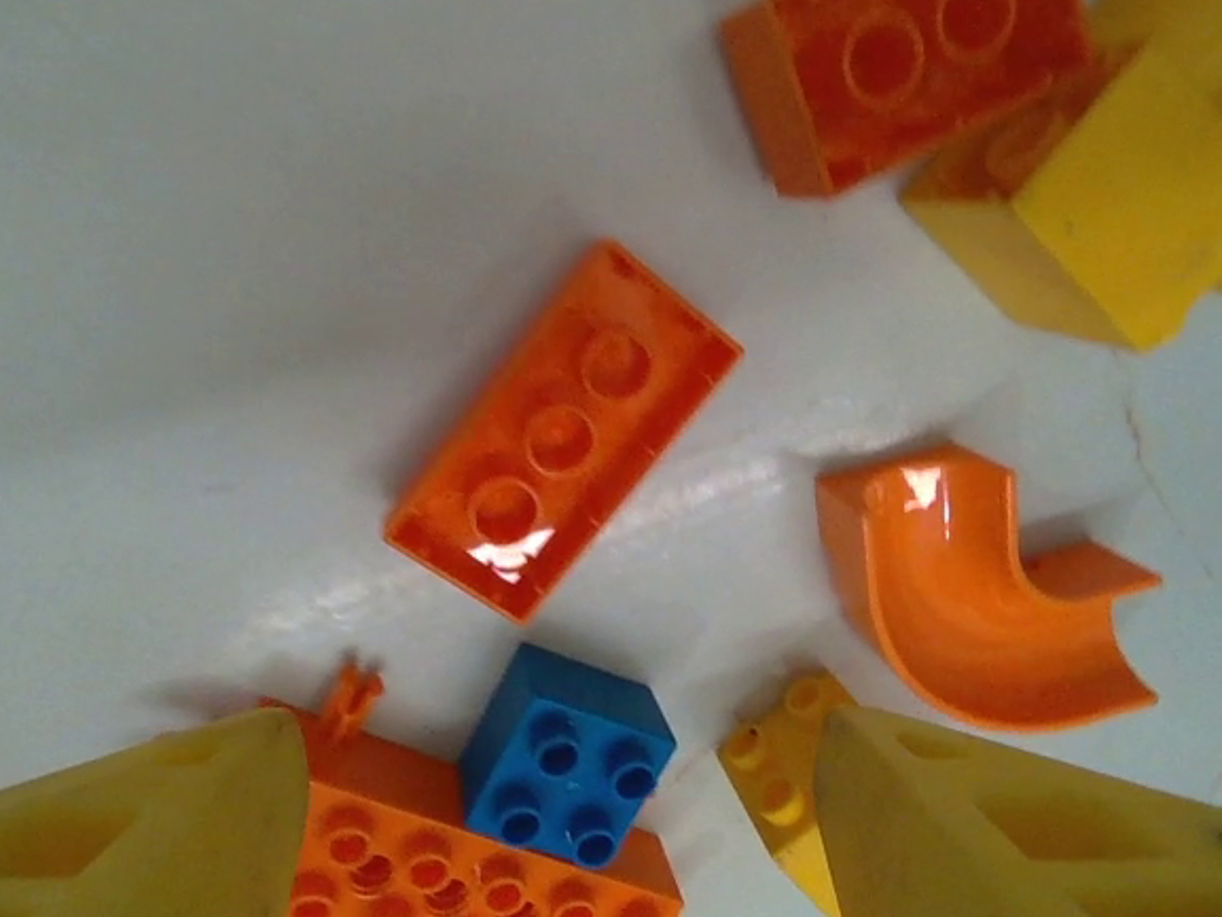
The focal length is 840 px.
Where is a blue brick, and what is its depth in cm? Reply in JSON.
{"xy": [570, 748], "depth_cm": 15.4}
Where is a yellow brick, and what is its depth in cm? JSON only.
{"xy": [767, 759], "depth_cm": 17.1}
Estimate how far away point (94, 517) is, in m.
0.147
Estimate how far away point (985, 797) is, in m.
0.070
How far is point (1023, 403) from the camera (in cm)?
17.1
